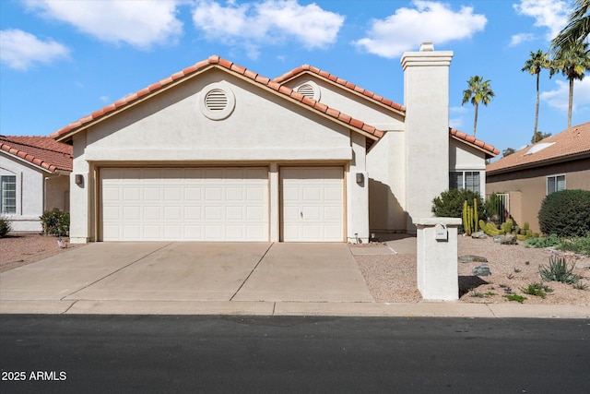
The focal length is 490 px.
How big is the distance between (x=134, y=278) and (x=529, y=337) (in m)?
7.31

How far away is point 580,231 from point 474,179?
13.4ft

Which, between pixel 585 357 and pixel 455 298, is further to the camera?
pixel 455 298

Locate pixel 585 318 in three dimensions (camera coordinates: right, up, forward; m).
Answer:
(4.34, -1.82, 7.32)

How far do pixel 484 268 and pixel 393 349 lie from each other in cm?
495

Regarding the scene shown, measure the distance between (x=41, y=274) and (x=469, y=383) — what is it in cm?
896

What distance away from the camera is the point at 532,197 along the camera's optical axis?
20906 millimetres

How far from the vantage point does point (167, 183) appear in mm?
14711

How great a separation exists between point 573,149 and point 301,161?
10723mm

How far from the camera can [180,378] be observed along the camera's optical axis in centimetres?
502

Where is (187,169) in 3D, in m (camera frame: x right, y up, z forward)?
(-3.22, 0.83, 14.72)

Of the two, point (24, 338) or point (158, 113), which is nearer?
point (24, 338)

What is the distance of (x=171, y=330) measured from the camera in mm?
6797

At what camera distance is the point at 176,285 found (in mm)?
9453

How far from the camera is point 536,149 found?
23.5m

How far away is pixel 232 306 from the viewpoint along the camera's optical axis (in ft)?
26.2

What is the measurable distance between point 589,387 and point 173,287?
6.87m

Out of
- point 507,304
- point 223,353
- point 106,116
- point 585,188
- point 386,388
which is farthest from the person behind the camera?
point 585,188

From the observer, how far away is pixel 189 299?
8.45 metres

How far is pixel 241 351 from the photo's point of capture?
588 cm

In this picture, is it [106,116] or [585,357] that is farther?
[106,116]

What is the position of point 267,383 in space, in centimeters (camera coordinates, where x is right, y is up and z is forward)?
(-27, -186, 489)

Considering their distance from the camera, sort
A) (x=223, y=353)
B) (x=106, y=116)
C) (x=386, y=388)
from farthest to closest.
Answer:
(x=106, y=116) → (x=223, y=353) → (x=386, y=388)
